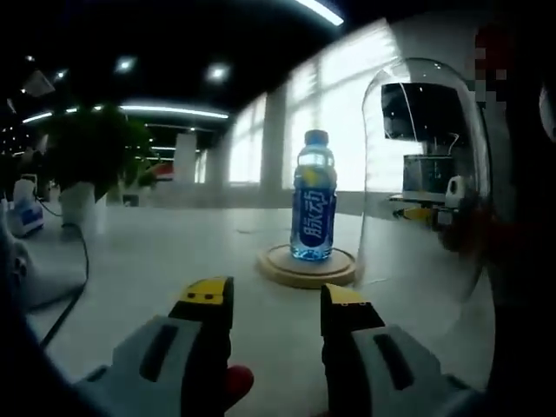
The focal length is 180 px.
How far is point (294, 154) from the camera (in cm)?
244.4
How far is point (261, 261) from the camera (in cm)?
27.3
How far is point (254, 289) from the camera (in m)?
0.208
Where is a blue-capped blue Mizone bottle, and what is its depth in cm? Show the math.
Location: (314, 198)
Edge pixels: (292, 194), (335, 196)
Size in the image = √((335 - 292)² + (196 - 194)²) = 43 px
Physical size ≈ 6.6 cm
Depth = focal length × physical size / size in the image = 180 × 6.6 / 43 = 27.6 cm
